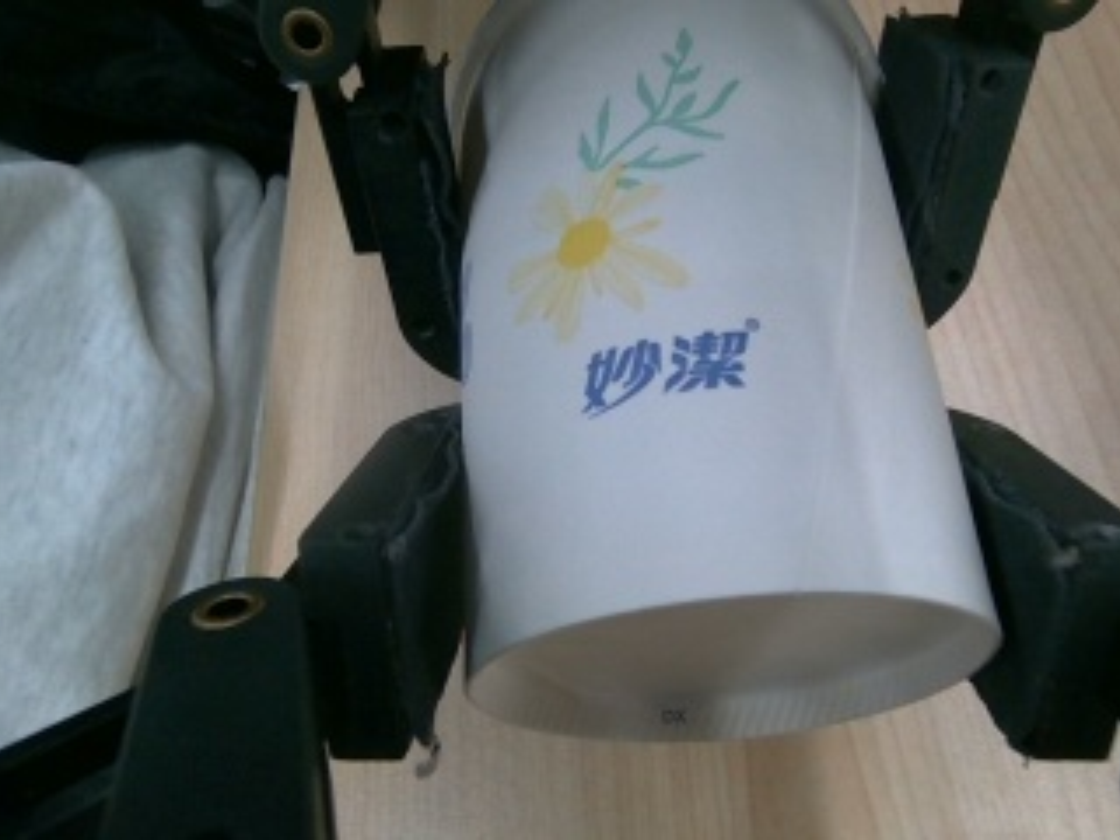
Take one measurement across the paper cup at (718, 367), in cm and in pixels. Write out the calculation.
Actual span ≈ 4.7 cm
Opposite edges: (468, 372), (930, 363)
Apparent span = √((930 − 468)² + (372 − 363)²) = 462 px
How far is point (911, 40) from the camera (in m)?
0.080
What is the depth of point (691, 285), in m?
0.068
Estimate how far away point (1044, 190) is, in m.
0.191
